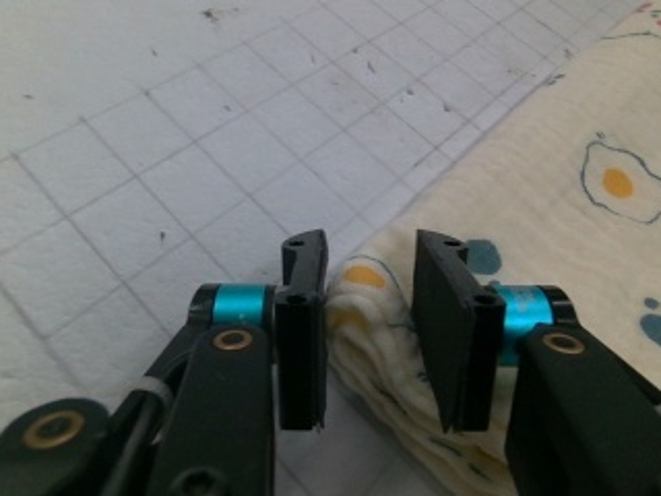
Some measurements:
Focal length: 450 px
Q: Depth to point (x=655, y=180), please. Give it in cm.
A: 13 centimetres
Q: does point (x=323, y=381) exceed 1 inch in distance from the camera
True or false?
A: true
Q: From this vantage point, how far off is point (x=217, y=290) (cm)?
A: 8 centimetres
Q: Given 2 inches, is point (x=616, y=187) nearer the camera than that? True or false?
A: false
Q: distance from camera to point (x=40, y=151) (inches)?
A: 5 inches
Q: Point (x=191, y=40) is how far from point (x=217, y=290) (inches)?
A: 4 inches
